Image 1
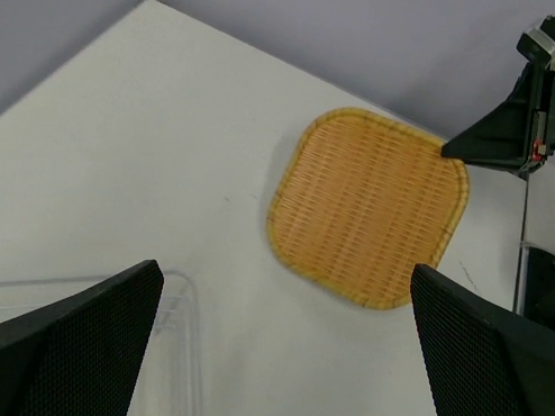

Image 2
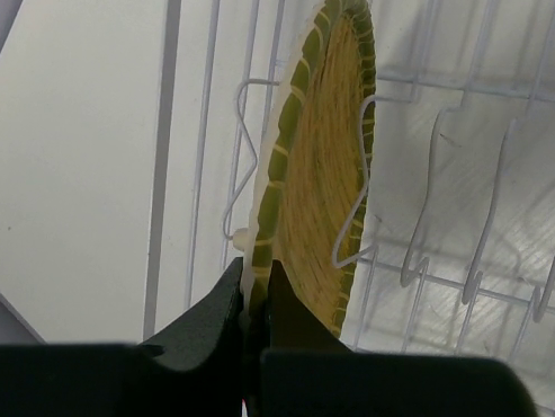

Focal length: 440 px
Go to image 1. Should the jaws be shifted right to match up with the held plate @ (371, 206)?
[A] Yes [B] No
A
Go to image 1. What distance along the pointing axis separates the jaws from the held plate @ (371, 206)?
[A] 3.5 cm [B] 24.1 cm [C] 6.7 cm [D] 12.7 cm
B
